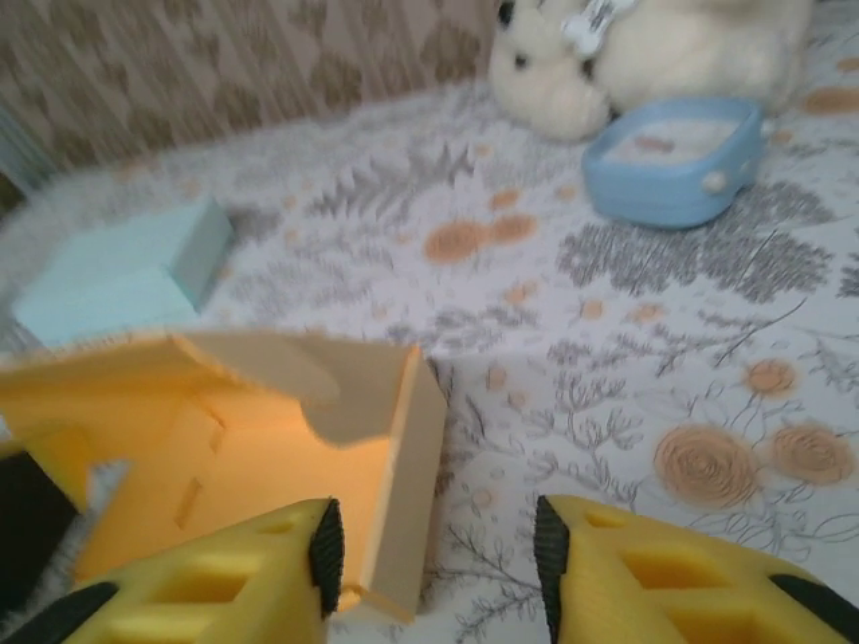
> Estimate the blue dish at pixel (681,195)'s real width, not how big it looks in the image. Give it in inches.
Approximately 4.0 in.
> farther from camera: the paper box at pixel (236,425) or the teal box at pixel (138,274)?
Looks like the teal box.
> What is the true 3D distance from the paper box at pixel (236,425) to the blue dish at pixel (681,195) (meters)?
About 0.283 m apart.
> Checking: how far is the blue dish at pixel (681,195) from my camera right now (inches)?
The camera is 11.5 in from the blue dish at pixel (681,195).
